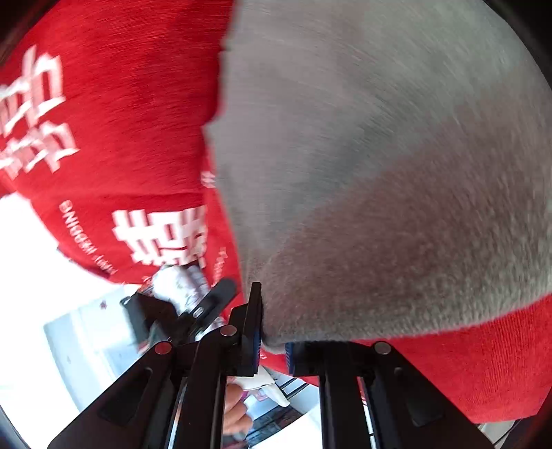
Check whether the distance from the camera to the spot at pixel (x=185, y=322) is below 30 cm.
Yes
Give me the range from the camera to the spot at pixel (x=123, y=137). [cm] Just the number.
22.9
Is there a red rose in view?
No
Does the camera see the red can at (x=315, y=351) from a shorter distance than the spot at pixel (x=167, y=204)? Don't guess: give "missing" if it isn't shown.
missing
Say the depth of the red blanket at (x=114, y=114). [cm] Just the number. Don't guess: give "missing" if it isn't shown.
18.8
